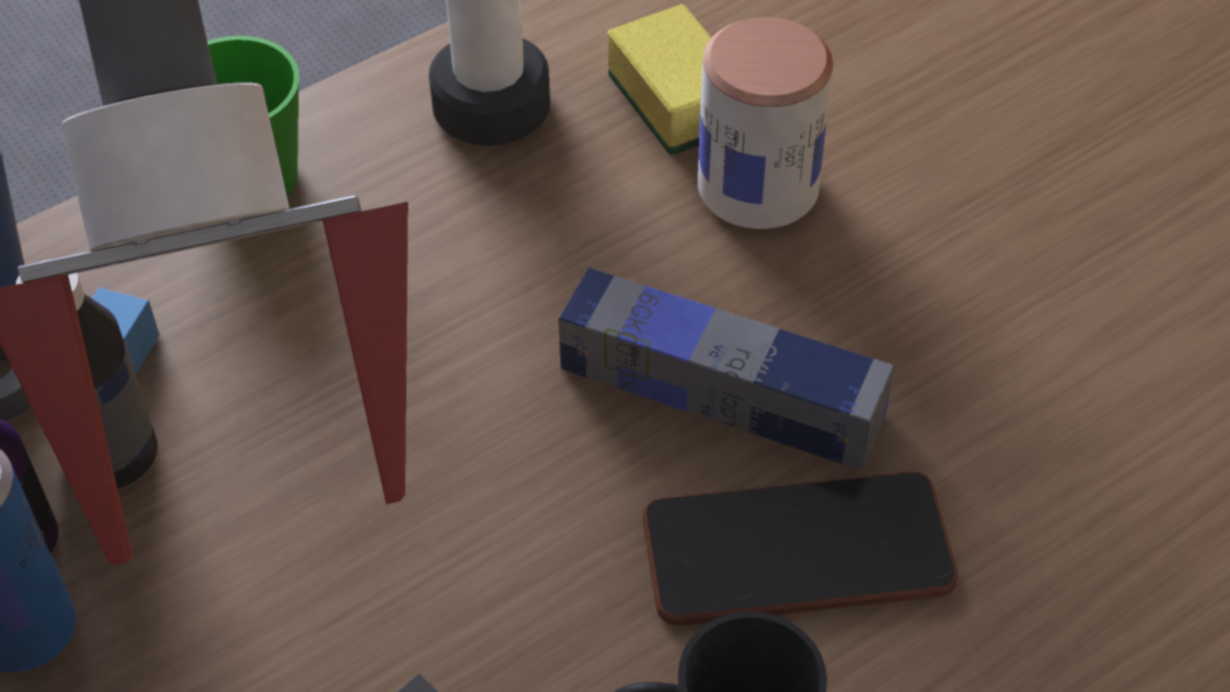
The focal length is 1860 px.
I'd like to know which is nearer the camera: the sponge at (662, 73) or the box at (725, 367). I'd say the box.
Is the can at (763, 121) in excess of 230cm from the lens? Return a boolean. False
Is the spot at (651, 127) farther from the camera than the spot at (235, 605), or is it the other way around? The spot at (651, 127) is farther.
What distance is the phone at (798, 547) from the camera at? No need to be exact. It's about 97cm away.
The spot at (789, 666) or the spot at (512, 114): which one is nearer the camera? Going with the spot at (789, 666).
